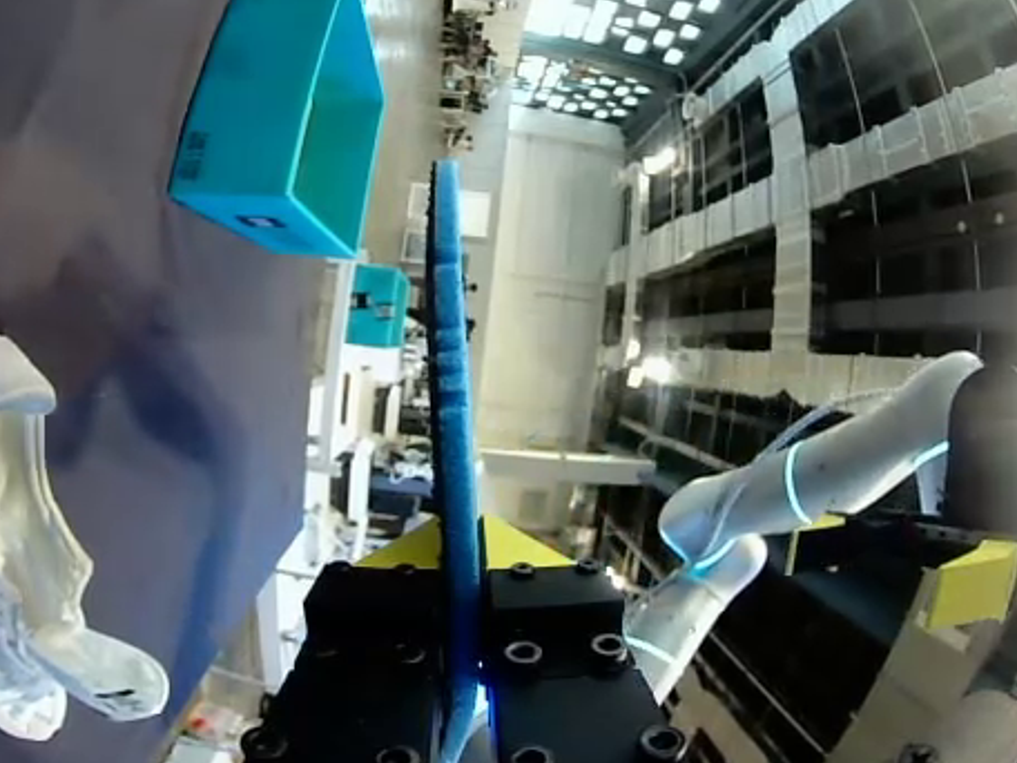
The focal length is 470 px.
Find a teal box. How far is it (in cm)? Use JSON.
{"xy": [380, 286], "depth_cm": 161.5}
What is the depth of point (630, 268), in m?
7.147
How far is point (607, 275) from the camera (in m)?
7.422
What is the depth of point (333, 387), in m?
1.555
